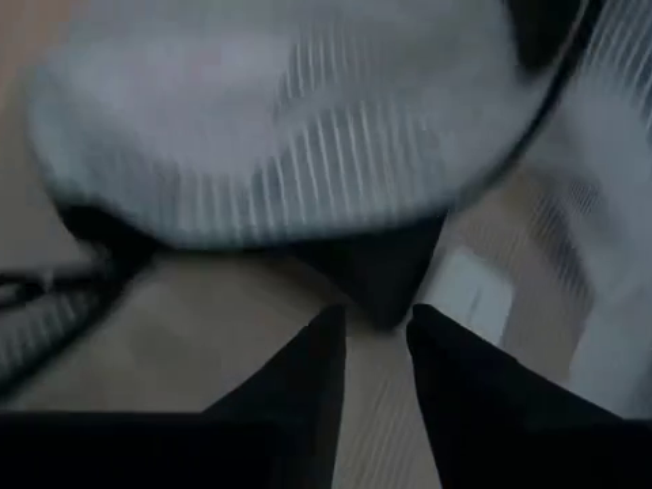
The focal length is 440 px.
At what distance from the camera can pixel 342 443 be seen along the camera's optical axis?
0.522 ft

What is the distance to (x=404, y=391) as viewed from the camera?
179 mm

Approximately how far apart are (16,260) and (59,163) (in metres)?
0.039

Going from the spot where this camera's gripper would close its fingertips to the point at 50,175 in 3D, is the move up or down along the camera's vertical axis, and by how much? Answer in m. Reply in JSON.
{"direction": "up", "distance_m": 0.043}

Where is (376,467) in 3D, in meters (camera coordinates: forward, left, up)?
(0.160, -0.019, -0.082)

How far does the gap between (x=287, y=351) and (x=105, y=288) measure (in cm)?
9.7

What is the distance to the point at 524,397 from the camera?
0.060m

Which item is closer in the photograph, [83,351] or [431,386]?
[431,386]

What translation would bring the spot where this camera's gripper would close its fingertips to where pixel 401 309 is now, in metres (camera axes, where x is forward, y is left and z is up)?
(0.077, -0.020, -0.008)

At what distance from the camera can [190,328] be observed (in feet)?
0.503

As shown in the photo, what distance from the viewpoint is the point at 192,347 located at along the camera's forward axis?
150mm

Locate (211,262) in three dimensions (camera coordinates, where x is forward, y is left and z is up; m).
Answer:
(0.168, 0.043, -0.007)

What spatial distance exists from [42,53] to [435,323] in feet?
0.618

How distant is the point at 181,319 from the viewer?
15.3cm

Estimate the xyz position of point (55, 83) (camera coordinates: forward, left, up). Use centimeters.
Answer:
(16.8, 10.3, 6.2)

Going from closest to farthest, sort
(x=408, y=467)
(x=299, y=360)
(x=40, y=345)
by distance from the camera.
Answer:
(x=299, y=360) < (x=40, y=345) < (x=408, y=467)

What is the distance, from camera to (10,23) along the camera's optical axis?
0.178 metres

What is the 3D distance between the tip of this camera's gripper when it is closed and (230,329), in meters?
0.070

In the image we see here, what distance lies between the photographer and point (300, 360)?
0.073 m

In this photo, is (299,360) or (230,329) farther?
(230,329)

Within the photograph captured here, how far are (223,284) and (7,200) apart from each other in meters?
0.076

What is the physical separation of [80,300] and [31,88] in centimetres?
8.8

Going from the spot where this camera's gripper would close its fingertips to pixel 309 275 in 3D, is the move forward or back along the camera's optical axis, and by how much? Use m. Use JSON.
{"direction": "forward", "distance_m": 0.075}

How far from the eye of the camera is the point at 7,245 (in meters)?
0.140

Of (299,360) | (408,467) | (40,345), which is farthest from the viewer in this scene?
(408,467)

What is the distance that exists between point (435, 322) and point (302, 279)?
97mm

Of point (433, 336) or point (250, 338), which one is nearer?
point (433, 336)
